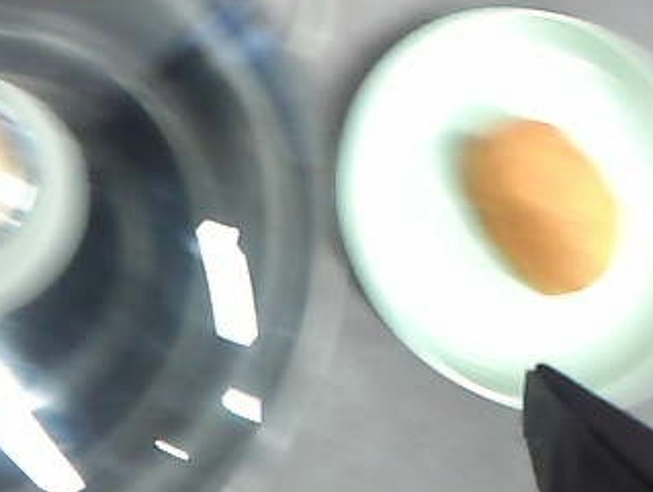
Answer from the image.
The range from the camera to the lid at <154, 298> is 15.8 in.
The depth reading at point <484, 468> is 18.4 in.
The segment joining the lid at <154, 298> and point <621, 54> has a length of 11.2 in.
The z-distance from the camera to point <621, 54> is 19.9 in.
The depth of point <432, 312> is 18.5 in.
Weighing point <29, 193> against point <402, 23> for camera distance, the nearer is point <29, 193>.
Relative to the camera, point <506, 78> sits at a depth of 19.9 in.
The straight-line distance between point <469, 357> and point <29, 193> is 10.9 in.
